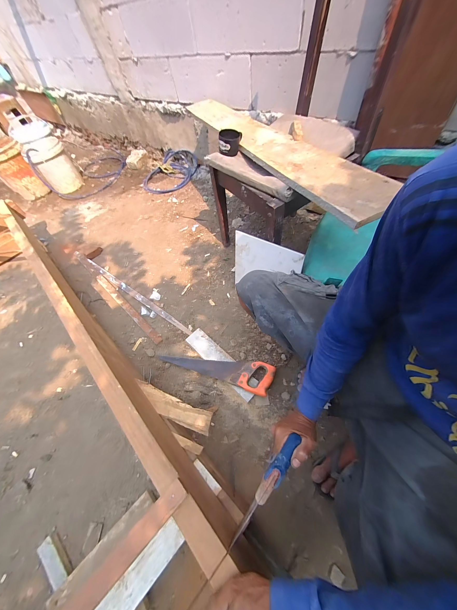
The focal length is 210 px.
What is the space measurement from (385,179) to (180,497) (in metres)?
0.81

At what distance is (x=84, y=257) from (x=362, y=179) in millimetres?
1358

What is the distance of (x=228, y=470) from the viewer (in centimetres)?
60.1

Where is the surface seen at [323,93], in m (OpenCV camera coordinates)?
(0.388, -0.865, 0.870)

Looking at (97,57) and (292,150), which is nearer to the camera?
(292,150)

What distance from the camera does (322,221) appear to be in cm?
78.2

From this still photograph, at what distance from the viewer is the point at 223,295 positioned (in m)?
0.98

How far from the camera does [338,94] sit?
0.88 m

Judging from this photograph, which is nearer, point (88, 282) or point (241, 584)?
point (241, 584)

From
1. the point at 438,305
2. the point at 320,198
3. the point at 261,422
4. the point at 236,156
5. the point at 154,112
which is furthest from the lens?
the point at 154,112

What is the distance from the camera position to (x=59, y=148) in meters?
1.50

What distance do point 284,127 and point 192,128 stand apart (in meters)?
0.85

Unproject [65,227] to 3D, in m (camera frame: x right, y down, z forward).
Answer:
(-1.104, -0.517, 1.398)

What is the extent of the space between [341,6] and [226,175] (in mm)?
582

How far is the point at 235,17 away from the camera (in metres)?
0.82

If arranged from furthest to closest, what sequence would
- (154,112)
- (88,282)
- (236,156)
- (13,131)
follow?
(13,131) → (154,112) → (88,282) → (236,156)

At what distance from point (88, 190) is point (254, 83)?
1363 millimetres

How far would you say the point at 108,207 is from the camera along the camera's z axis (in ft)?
4.90

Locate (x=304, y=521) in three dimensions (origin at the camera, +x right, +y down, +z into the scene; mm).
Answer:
(202, 575, 537)

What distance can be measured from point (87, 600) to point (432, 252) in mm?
655

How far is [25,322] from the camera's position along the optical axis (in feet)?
3.33

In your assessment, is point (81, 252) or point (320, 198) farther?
point (81, 252)

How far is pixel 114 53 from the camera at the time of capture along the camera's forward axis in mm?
1216
